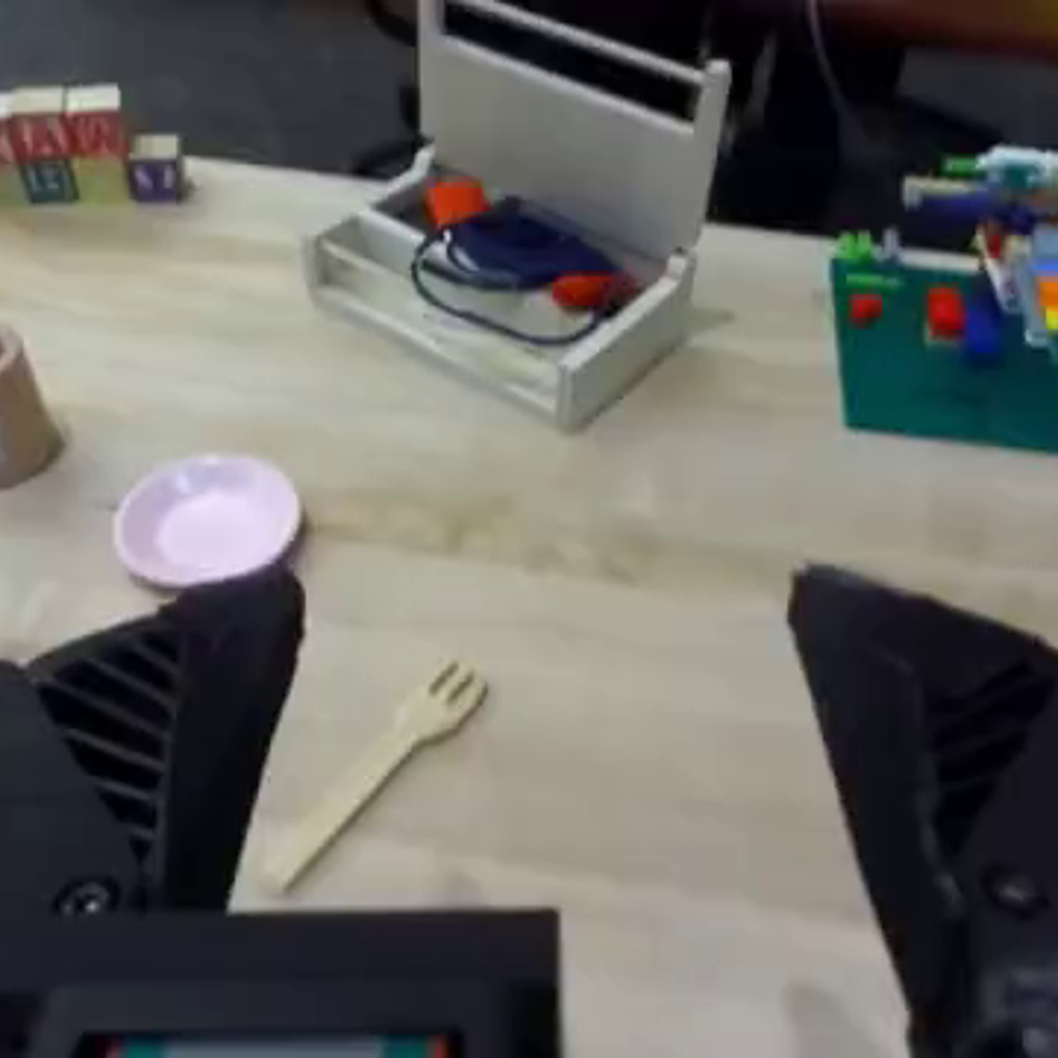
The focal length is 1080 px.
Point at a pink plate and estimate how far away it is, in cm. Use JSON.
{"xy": [207, 527], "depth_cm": 47.2}
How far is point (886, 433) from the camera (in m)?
0.546
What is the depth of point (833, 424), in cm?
54.9
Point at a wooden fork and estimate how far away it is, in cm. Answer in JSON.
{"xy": [433, 709], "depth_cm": 41.2}
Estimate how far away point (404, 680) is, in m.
0.427
